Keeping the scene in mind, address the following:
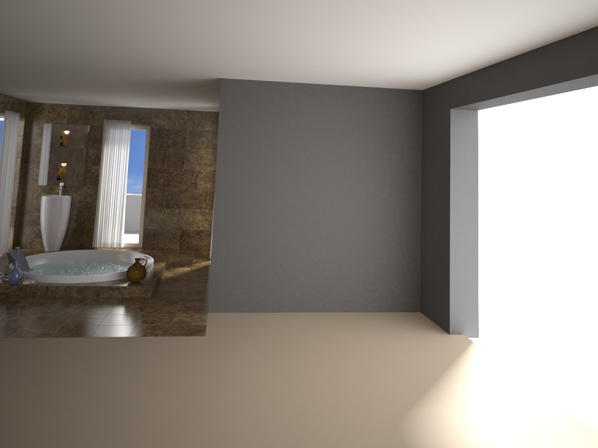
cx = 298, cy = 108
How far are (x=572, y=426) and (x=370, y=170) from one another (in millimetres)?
2984

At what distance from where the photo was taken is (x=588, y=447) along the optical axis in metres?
2.95

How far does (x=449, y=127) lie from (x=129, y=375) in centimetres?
358

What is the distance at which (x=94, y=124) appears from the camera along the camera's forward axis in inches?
354

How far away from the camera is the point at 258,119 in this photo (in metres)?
5.59

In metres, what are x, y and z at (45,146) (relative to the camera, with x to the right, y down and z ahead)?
(-4.44, 0.68, 8.82)

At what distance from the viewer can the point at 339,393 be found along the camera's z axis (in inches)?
139

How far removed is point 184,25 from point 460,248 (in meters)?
3.43

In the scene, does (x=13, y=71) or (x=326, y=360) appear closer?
(x=326, y=360)

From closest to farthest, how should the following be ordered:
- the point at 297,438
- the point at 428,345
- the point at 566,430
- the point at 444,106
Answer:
1. the point at 297,438
2. the point at 566,430
3. the point at 428,345
4. the point at 444,106

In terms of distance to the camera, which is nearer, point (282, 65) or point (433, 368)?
point (433, 368)

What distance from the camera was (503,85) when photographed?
4.16 meters

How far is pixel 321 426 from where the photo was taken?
3079mm

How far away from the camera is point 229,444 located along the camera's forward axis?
2843 mm

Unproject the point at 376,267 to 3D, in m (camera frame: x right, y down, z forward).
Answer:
(0.86, 1.77, 5.60)

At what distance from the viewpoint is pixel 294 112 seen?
5652 millimetres

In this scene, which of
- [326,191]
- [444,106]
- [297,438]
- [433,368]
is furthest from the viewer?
[326,191]

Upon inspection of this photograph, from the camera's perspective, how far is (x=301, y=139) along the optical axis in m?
5.63

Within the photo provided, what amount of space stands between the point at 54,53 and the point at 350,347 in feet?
12.2

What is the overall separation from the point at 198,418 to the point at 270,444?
1.71ft

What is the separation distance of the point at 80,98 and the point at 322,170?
449cm

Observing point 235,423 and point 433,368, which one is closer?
point 235,423

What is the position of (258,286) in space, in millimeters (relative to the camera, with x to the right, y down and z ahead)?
(-428, 1906, 5395)
